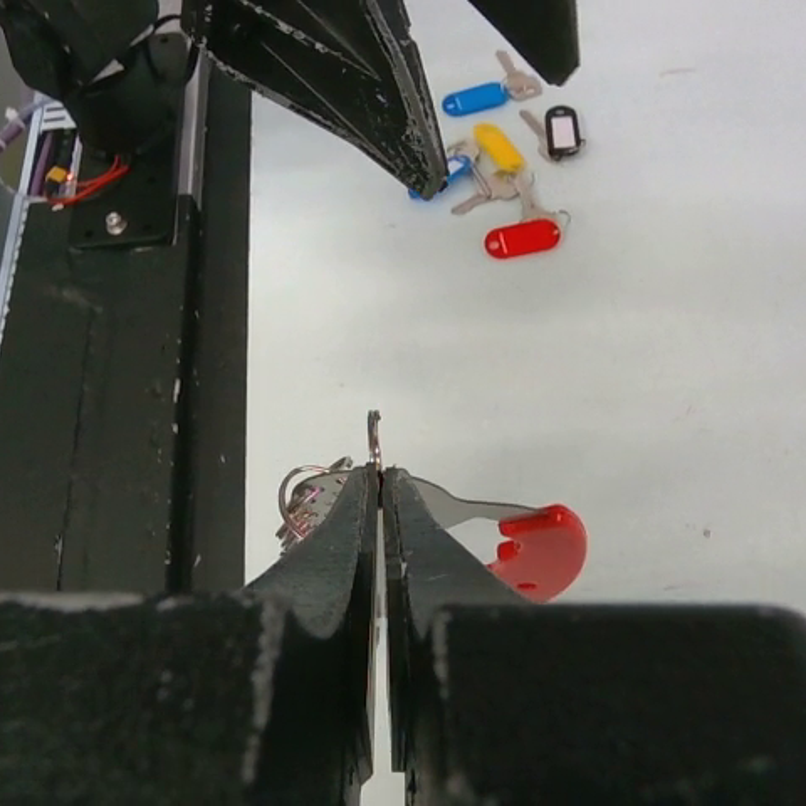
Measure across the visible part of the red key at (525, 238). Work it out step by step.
Physical size ≈ 4.8 cm
Opposite edges: (486, 246), (560, 231)
Size in pixels = √((560 - 486)² + (246 - 231)²) = 76 px
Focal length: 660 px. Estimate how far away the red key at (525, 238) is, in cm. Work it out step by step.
Distance from the camera = focal length × physical size / size in pixels = 660 × 4.8 / 76 = 41.7 cm
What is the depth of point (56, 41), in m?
0.362
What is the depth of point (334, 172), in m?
0.460
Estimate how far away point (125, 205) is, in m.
0.450
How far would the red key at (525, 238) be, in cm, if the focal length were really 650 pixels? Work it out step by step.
Distance from the camera = focal length × physical size / size in pixels = 650 × 4.8 / 76 = 41.1 cm
